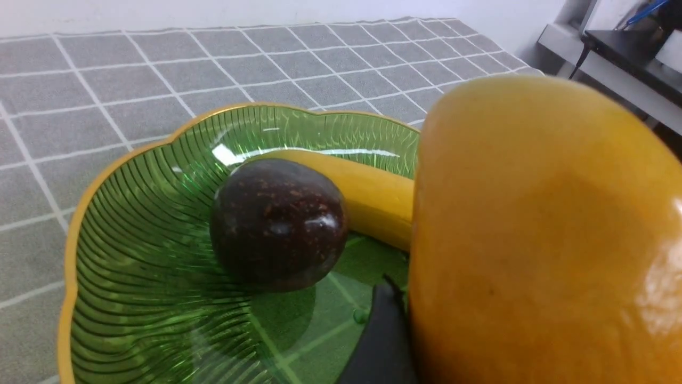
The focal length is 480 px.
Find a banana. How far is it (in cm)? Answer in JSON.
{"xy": [373, 189], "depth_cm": 26.1}
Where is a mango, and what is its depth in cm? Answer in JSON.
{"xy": [538, 240], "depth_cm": 7.4}
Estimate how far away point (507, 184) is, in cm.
7.8
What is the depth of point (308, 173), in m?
0.22
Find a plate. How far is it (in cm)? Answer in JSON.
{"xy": [127, 208], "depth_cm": 20.3}
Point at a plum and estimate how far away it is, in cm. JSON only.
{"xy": [277, 224], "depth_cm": 19.4}
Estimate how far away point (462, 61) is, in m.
0.59
